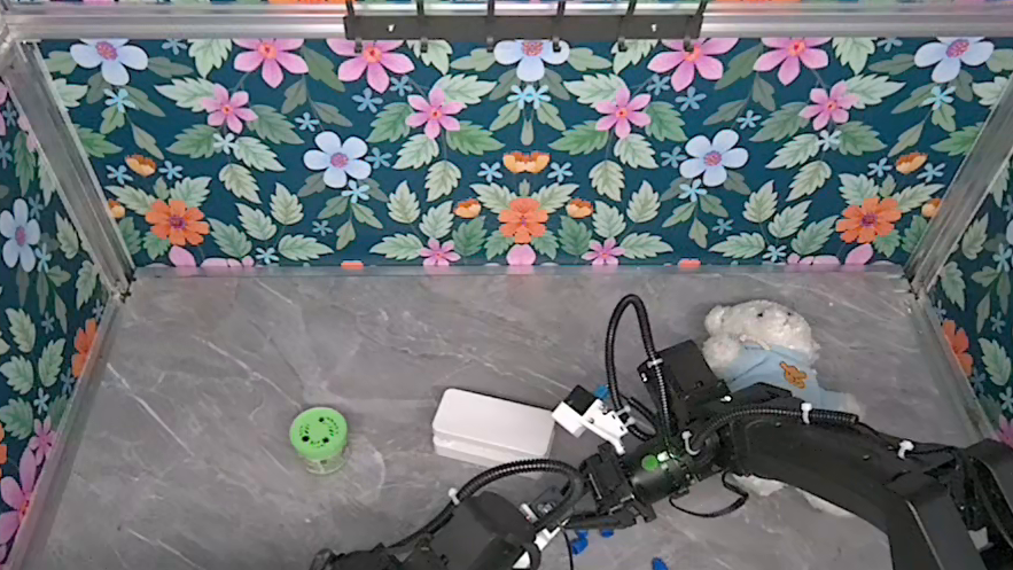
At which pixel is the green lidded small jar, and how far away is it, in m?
(318, 435), 0.993 m
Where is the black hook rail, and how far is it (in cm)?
(490, 23), 93.8 cm
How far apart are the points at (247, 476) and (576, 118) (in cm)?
60.6
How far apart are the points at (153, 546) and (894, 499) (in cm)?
78.0
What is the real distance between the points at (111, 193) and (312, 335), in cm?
34.1
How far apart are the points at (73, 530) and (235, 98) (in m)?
0.555
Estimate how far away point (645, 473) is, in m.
0.806
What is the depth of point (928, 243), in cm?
121.1
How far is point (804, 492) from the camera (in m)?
0.640
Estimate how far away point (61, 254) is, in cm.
113.0
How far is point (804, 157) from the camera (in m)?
1.123
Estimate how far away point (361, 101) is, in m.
1.053
